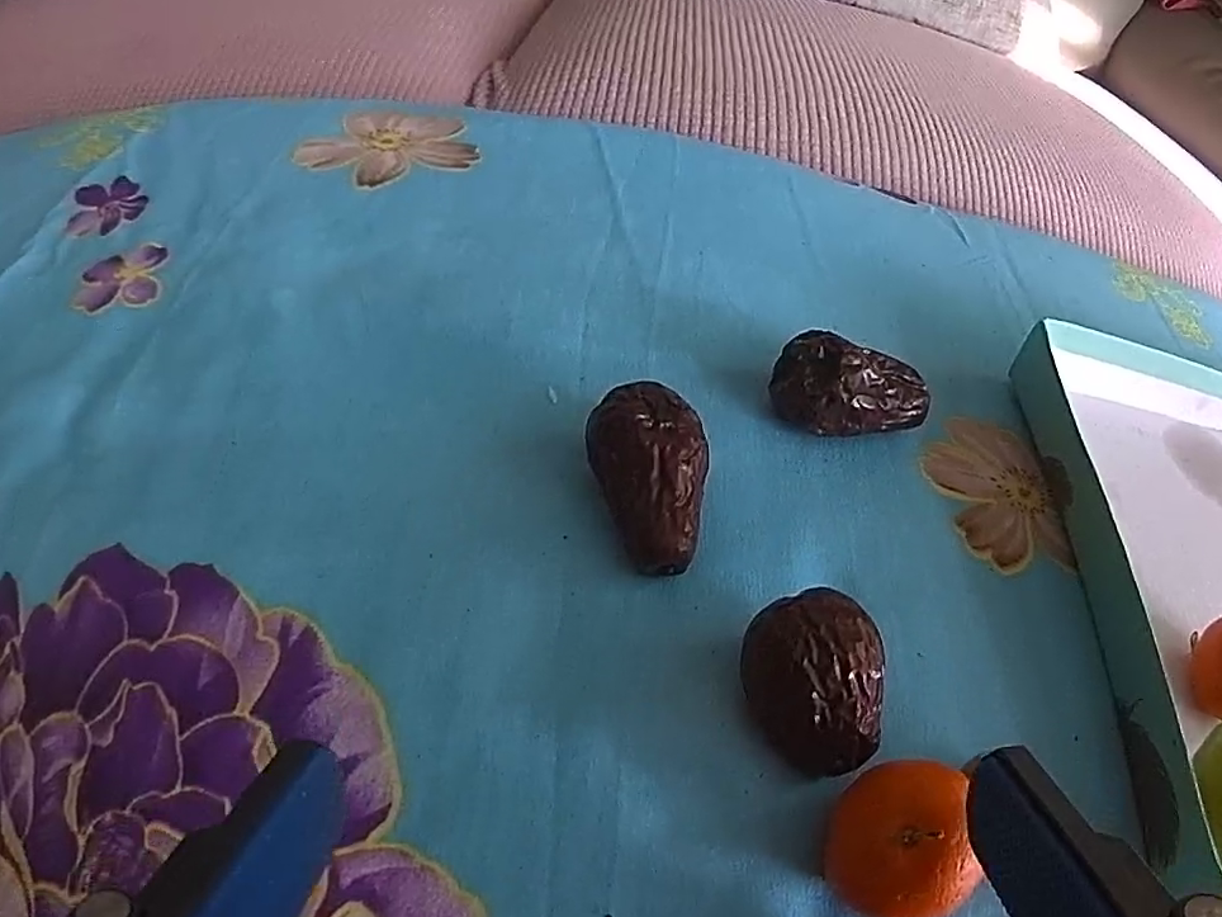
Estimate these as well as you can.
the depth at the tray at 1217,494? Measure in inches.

11.0

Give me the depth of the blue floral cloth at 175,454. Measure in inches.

7.9

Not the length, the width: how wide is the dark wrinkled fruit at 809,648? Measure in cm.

3.3

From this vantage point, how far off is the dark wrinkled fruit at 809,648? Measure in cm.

17.3

